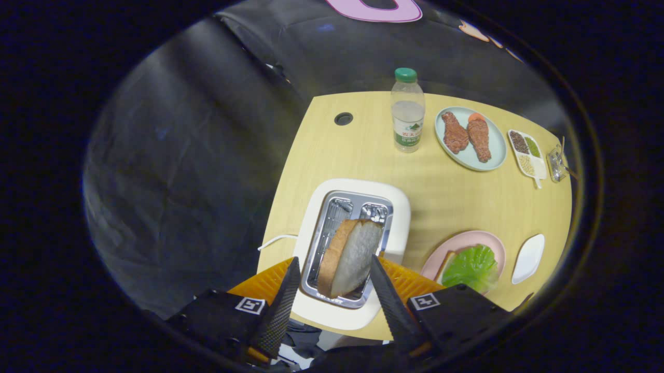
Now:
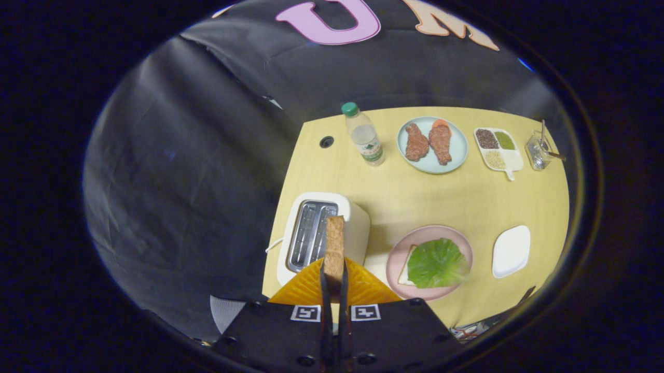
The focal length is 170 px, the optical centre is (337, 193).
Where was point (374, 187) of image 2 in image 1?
[407, 178]
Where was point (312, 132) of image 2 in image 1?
[323, 108]
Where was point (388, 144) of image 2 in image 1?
[424, 130]
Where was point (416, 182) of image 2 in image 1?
[455, 177]
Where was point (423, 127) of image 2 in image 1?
[459, 117]
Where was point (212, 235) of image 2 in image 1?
[194, 225]
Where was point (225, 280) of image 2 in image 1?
[210, 277]
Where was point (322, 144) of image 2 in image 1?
[338, 121]
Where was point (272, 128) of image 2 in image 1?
[275, 100]
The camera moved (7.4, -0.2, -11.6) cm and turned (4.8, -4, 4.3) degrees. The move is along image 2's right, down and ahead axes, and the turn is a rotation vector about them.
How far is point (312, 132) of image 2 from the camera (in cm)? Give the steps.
Same point in image 1: (323, 108)
Lens distortion: too large to triangulate
Depth by eye ≈ 68.2 cm
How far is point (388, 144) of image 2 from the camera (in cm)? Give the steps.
Same point in image 1: (424, 130)
Lens distortion: too large to triangulate
Depth by eye ≈ 49.8 cm
